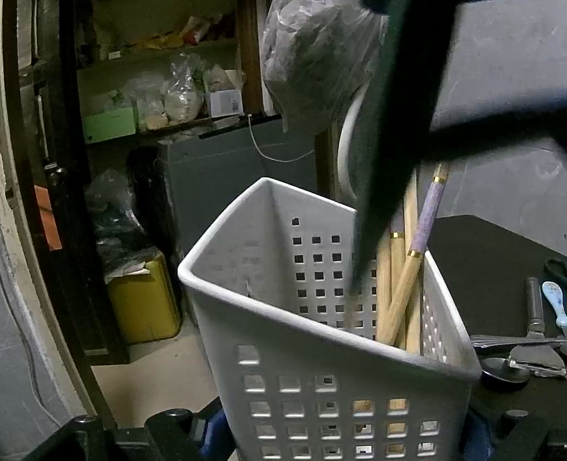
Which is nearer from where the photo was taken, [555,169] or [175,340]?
[555,169]

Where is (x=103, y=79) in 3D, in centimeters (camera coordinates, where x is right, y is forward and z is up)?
(-90.2, 183.9, 76.3)

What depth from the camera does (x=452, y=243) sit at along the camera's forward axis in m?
0.57

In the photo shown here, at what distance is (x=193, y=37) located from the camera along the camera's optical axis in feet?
6.13

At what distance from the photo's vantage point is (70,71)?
163.3cm

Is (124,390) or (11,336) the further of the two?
(124,390)

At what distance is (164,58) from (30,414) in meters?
1.67

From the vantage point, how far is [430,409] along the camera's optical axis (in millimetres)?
92

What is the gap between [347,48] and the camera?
2.161 feet

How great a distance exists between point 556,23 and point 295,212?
0.50 m

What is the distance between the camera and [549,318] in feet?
1.15

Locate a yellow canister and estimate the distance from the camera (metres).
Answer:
(145,305), 1.678 metres

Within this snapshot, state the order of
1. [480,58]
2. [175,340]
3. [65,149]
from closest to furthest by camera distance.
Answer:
[480,58], [65,149], [175,340]

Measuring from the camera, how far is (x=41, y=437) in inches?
32.57

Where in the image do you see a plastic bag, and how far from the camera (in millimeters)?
(320, 48), 635 millimeters

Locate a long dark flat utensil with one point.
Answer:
(392, 131)

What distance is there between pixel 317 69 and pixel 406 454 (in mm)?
656

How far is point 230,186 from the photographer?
1.20m

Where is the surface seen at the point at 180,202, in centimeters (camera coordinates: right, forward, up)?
(-30.3, 120.6, 8.6)

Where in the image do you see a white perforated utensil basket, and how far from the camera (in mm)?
(343, 411), 99 mm

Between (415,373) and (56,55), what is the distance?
168.3cm
